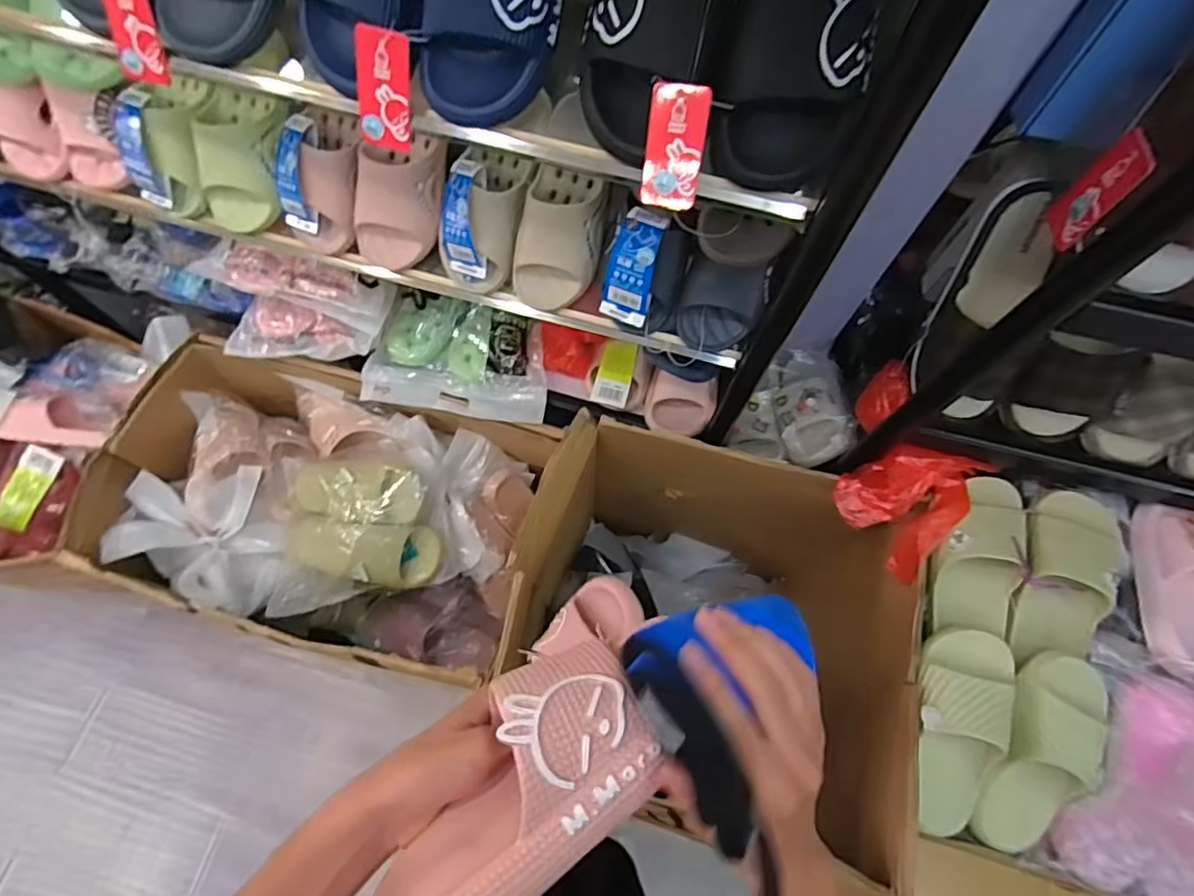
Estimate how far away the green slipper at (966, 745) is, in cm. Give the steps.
Opposite edges: (955, 628), (955, 836)
Actual span across the line of sight ≈ 23.7 cm
Span in pixels = 836 - 628 = 208 px
Focal length ≈ 600 px
Distance from the camera = focal length * actual span / span in pixels = 600 * 23.7 / 208 = 68.4 cm
